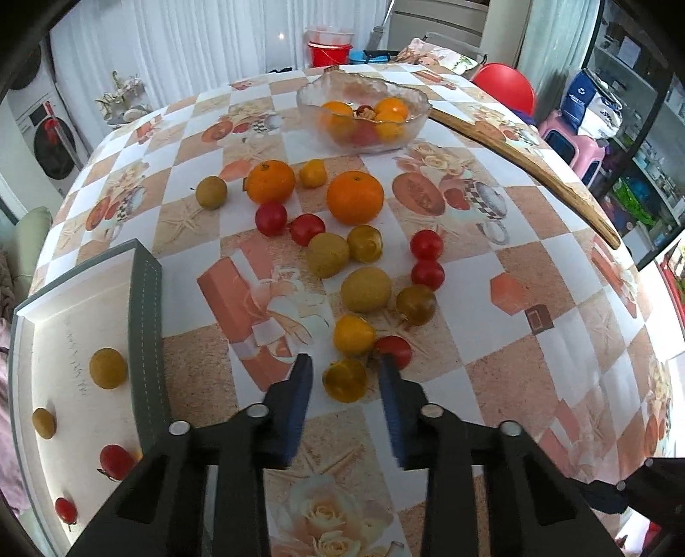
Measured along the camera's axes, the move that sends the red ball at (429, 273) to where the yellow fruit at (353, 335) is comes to 4 centimetres left, 3 centimetres down and 2 centimetres back.
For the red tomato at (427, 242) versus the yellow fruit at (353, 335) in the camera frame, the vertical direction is up.
